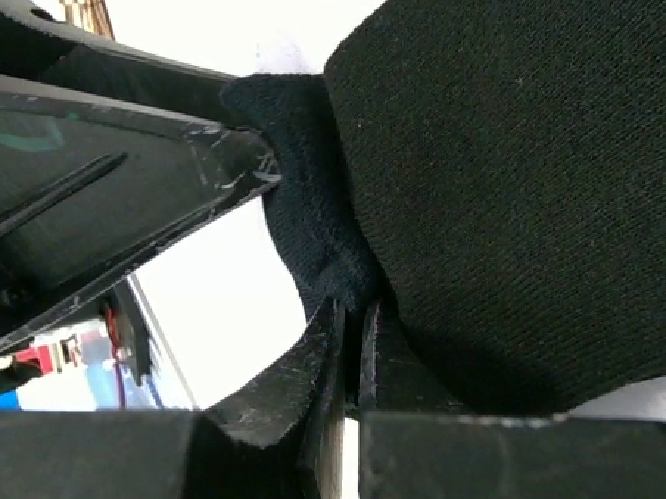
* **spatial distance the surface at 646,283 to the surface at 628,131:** 1 inch
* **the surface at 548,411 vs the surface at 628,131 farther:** The surface at 548,411
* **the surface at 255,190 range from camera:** 6 inches
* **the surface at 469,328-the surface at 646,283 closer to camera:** The surface at 646,283
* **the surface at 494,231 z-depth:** 4 inches
